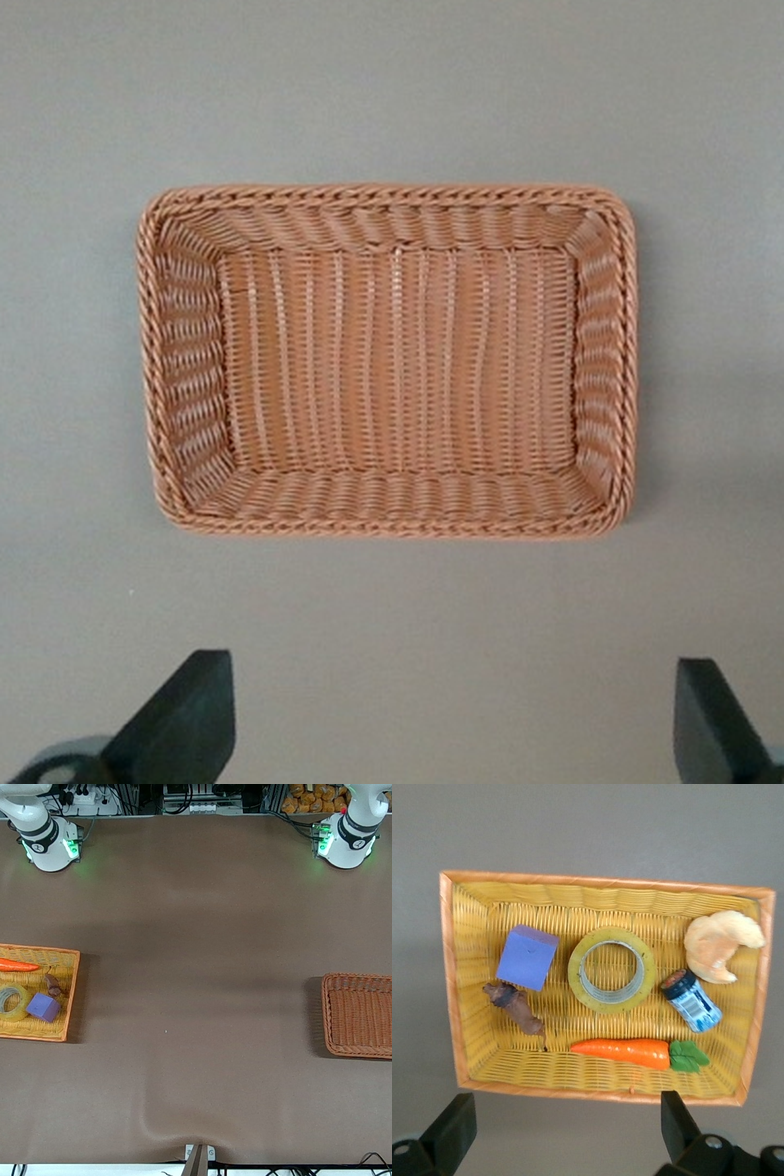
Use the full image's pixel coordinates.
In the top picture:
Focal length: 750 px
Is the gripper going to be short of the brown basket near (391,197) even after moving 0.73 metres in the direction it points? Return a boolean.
false
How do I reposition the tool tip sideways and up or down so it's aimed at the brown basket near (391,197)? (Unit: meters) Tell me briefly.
About 0.067 metres left and 0.179 metres up.
